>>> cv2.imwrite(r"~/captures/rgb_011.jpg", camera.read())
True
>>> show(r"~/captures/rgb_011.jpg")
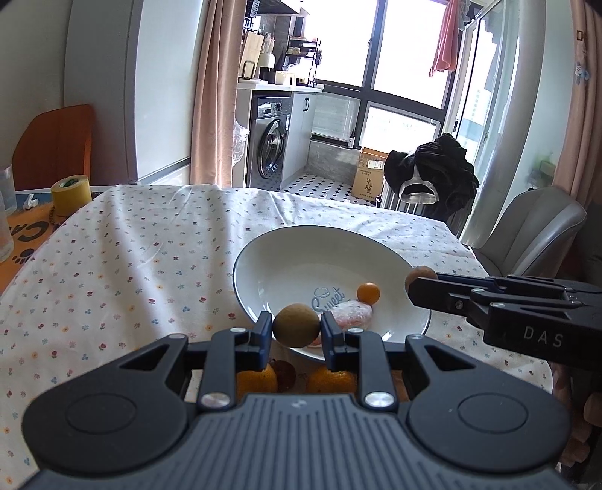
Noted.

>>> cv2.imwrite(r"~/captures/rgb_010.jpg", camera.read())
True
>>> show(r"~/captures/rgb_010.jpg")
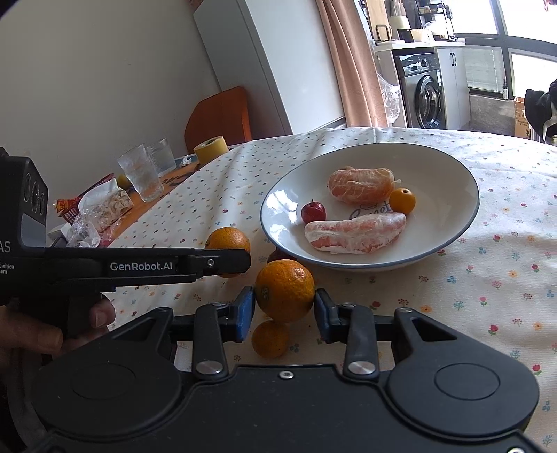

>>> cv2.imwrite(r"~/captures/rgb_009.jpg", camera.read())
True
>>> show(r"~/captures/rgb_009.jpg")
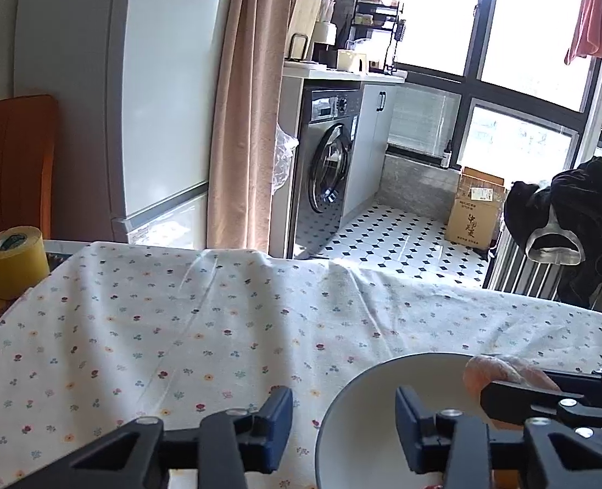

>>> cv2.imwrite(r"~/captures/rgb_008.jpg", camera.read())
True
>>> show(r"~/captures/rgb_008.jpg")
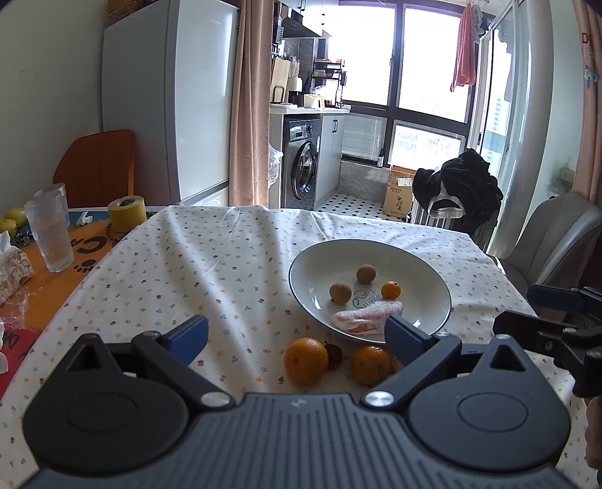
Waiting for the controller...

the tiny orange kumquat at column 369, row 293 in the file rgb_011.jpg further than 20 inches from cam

no

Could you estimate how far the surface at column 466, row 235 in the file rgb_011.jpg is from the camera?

around 48.0 inches

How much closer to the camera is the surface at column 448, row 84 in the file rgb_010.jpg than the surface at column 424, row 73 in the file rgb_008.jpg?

20.2 inches

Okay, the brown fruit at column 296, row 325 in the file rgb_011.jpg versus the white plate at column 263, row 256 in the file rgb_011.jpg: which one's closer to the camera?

the brown fruit

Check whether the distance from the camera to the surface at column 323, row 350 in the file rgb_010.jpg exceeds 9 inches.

no

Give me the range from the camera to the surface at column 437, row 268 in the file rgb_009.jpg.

around 81.1 inches

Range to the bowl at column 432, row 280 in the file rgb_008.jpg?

around 13.8 inches

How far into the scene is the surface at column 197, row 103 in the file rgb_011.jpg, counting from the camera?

around 39.8 inches

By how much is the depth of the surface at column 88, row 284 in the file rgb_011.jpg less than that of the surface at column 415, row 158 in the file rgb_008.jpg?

92.0 inches

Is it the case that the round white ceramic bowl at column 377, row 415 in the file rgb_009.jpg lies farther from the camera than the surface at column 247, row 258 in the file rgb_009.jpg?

no

